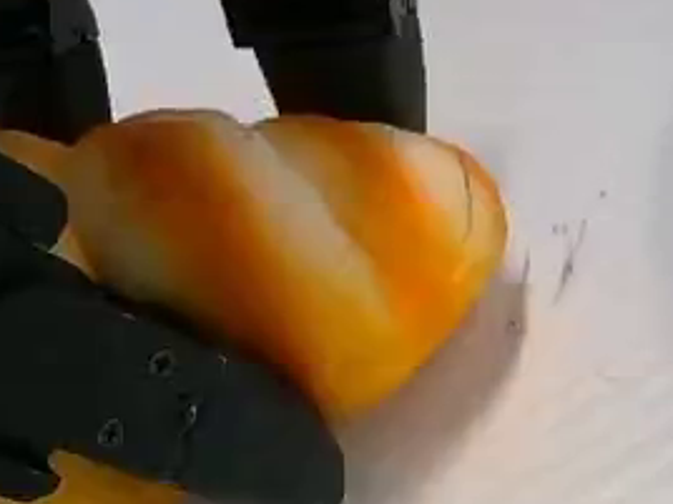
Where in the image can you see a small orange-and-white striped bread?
(290, 236)

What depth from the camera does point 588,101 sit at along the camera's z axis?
0.208 meters

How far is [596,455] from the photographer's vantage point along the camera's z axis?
13.7cm

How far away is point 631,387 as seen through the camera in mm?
145

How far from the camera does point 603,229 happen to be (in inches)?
6.86

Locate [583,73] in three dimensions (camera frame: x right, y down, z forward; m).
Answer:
(0.054, -0.039, 0.218)

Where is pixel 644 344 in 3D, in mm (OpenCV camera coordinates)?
(44, 13, 151)

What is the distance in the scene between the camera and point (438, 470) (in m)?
0.140

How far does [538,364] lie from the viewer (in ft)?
0.500

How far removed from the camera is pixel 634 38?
226mm

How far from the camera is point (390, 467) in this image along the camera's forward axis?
0.142 m
